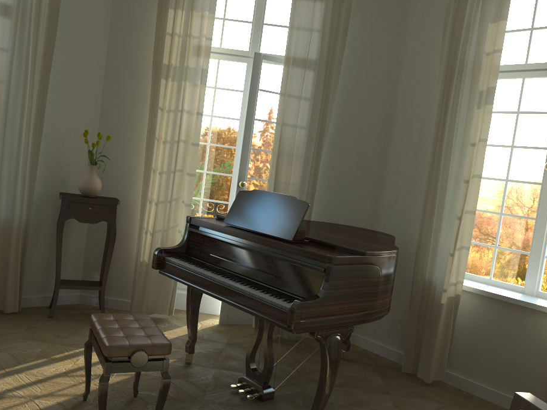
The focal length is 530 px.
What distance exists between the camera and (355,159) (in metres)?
5.15

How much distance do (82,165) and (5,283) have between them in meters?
1.30

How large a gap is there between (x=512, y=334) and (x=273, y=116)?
2.89 meters

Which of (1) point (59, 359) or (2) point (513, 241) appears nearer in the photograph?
(1) point (59, 359)

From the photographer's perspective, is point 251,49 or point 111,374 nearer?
point 111,374

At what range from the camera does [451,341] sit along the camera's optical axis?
4352 millimetres

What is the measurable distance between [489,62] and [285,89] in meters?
1.76

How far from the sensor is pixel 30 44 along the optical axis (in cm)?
455

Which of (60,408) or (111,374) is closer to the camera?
(60,408)

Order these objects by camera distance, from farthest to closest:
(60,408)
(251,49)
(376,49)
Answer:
(251,49)
(376,49)
(60,408)

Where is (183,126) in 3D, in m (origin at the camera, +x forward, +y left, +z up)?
(5.05, 0.85, 0.75)

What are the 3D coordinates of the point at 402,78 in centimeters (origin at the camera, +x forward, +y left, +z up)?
(503, -121, 119)

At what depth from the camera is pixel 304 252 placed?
313 cm

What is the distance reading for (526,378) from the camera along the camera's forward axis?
4038mm

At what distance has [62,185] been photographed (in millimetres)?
5086

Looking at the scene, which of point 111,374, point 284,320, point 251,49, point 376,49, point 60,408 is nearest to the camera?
point 284,320

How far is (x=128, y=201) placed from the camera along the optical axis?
5.27m

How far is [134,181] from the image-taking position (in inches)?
207

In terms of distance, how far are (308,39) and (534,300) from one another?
9.65 feet

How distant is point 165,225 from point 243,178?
0.87 m

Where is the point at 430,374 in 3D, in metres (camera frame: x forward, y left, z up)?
(4.32, -1.28, -1.38)

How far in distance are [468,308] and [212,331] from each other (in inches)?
90.8

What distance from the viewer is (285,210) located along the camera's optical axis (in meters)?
3.46
